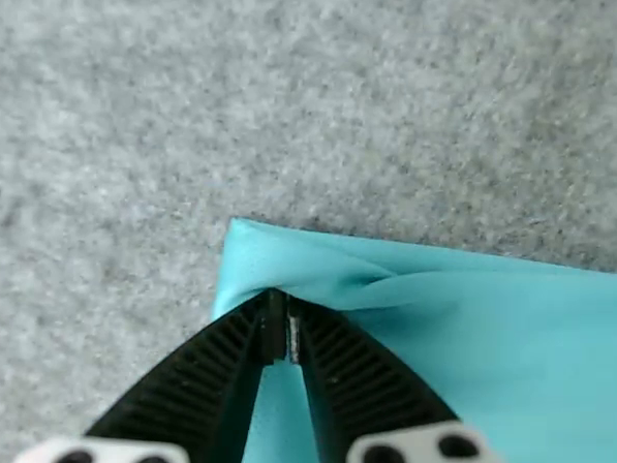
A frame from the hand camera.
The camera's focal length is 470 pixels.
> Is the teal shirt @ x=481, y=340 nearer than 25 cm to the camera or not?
Yes
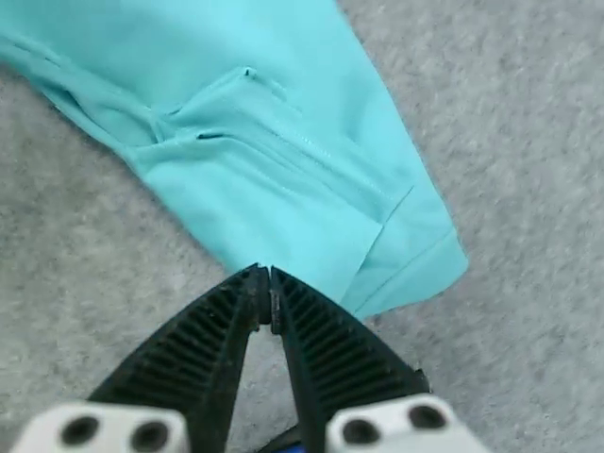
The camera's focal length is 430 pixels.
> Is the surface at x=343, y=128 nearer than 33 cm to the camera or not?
Yes
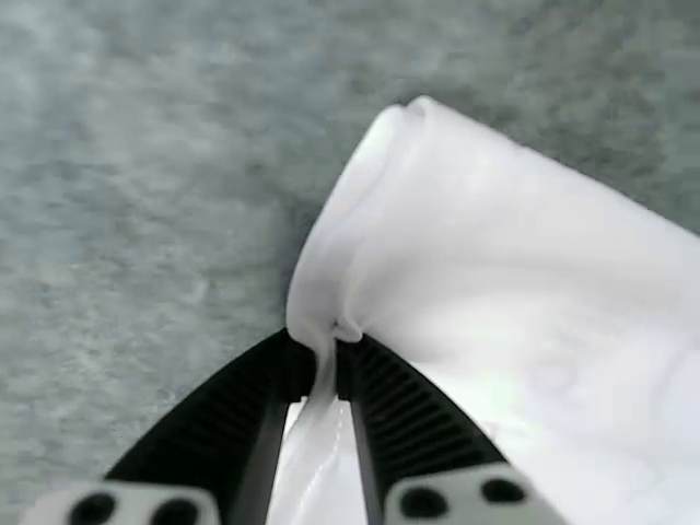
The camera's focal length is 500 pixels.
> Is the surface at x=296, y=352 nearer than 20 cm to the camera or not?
Yes
